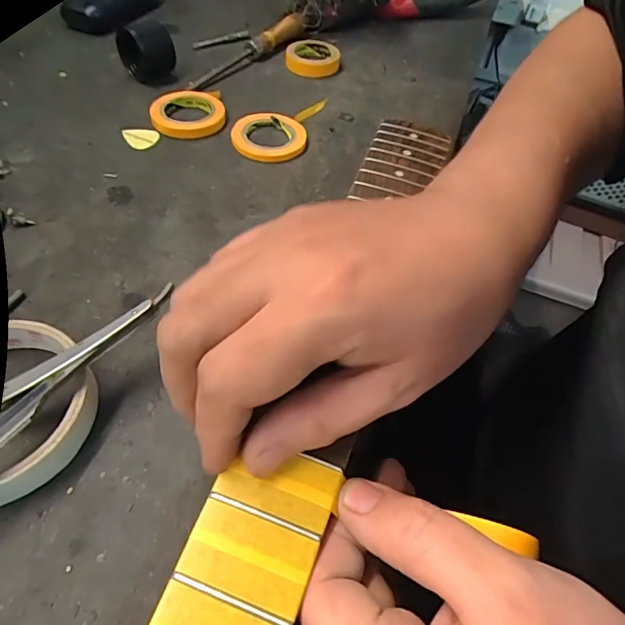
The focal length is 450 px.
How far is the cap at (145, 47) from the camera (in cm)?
39.9
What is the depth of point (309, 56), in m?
0.435
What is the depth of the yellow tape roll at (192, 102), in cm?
37.0
